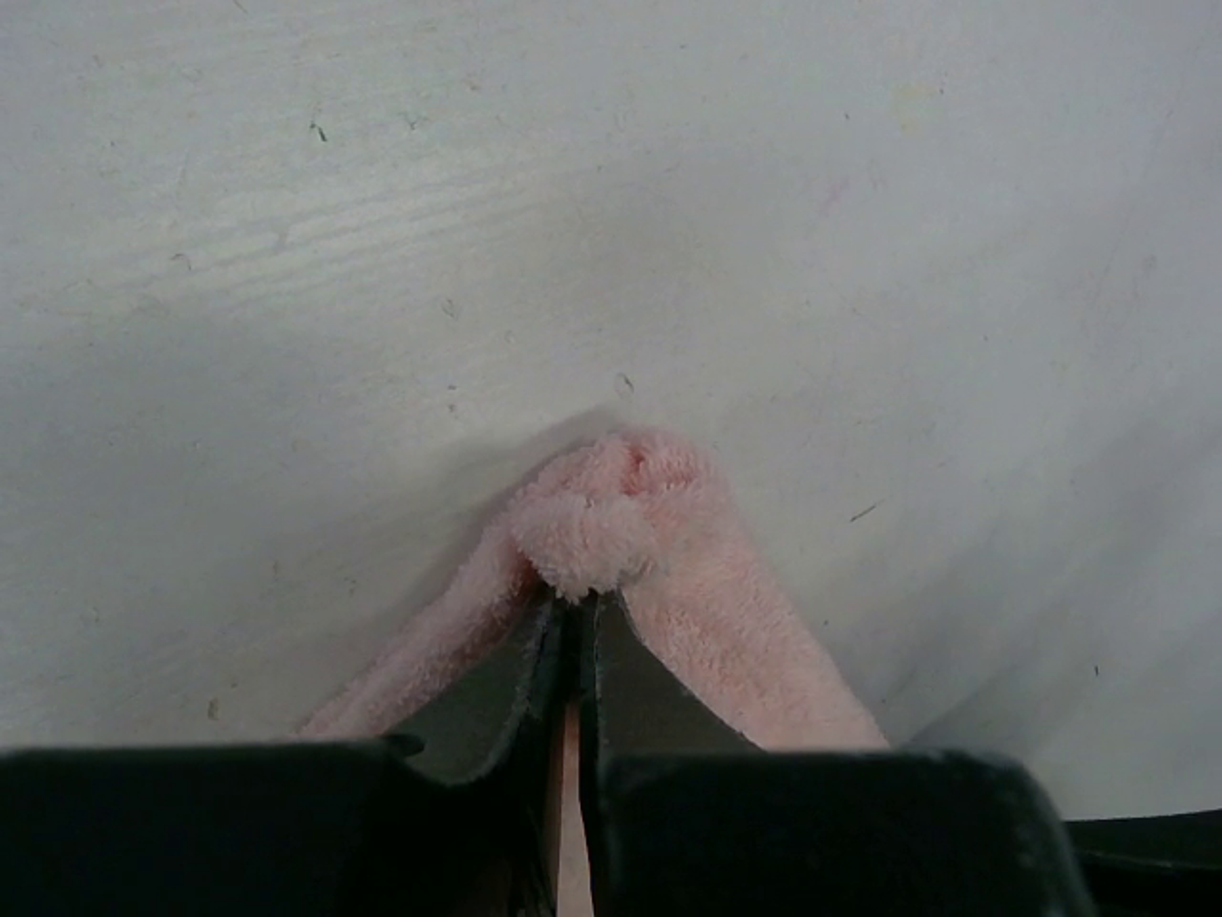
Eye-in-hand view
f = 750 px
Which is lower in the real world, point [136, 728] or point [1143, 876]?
Point [136, 728]
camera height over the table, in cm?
About 14.5 cm
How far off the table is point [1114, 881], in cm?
About 6.5 cm
